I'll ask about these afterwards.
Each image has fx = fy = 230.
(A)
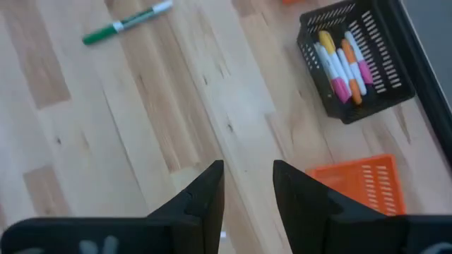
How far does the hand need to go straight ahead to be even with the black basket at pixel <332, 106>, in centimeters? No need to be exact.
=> Only counting the approach direction, the black basket at pixel <332, 106> is forward of the fingertip plane by 21 centimeters.
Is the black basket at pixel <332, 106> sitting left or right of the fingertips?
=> The black basket at pixel <332, 106> is positioned to the gripper's right.
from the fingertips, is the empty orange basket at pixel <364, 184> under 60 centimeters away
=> Yes.
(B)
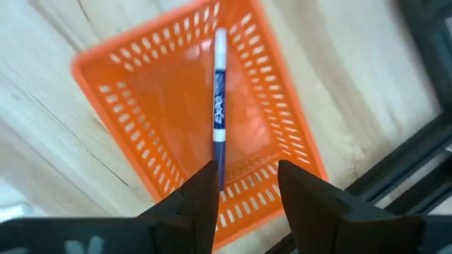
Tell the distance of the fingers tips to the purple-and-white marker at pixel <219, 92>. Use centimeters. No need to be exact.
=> Measured at the fingertips, my distance to the purple-and-white marker at pixel <219, 92> is 9 centimeters.
